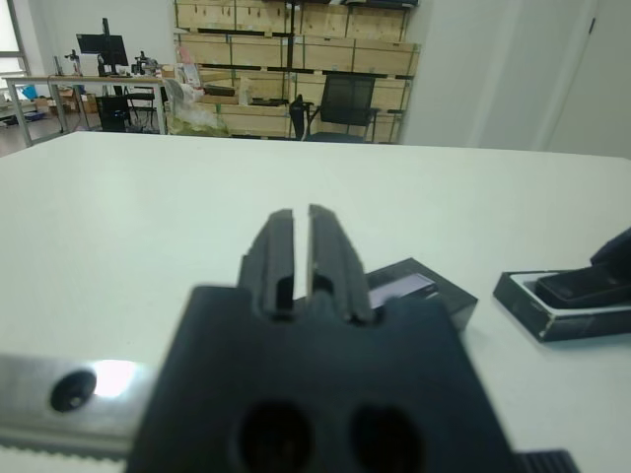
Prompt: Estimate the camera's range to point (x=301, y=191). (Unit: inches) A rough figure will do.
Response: 16in.

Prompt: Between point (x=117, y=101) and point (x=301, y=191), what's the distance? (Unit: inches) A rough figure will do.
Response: 137in.

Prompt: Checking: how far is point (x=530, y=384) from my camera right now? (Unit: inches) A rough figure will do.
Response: 6in.

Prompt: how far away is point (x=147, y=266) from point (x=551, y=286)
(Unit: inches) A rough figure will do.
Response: 12in.

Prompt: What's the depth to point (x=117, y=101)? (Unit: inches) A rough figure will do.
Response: 119in.

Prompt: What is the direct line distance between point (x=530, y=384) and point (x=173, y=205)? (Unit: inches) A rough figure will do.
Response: 14in.

